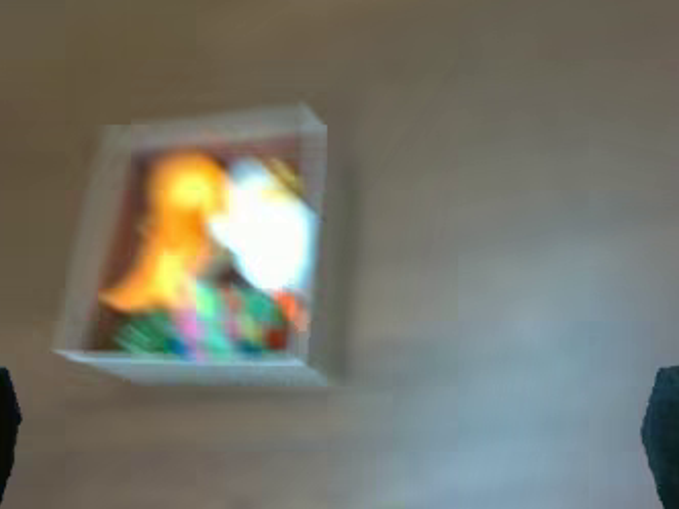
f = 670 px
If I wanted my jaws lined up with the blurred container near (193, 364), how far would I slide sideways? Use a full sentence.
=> Laterally, the blurred container near (193, 364) lies away from the gripper tips by 97 mm left.
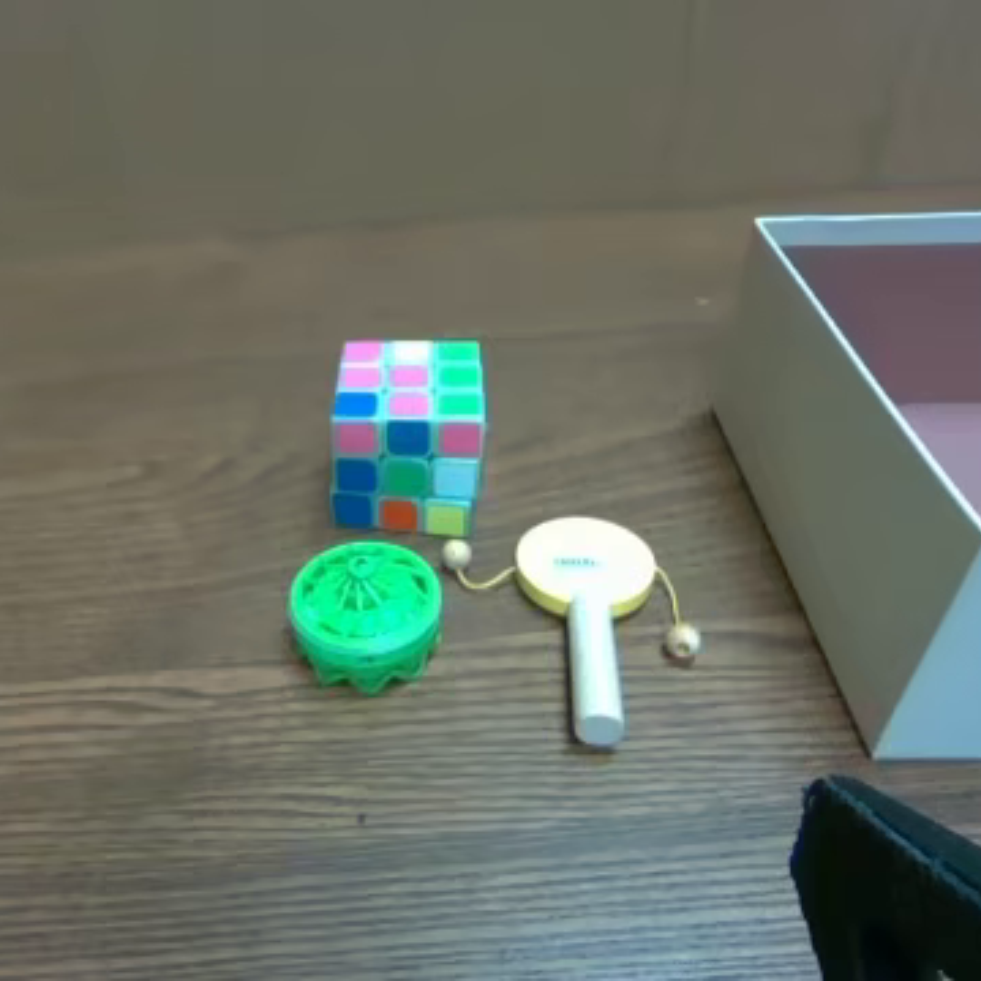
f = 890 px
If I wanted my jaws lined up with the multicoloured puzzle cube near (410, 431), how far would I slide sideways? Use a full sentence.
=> Laterally, the multicoloured puzzle cube near (410, 431) lies away from the gripper tips by 14 mm right.
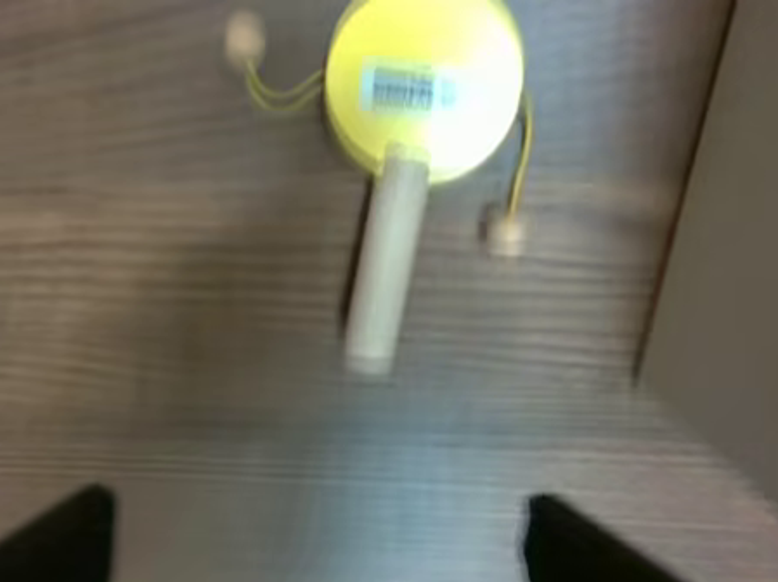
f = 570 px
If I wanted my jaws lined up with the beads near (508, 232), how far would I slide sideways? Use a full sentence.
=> Laterally, the beads near (508, 232) lies away from the gripper tips by 53 mm right.
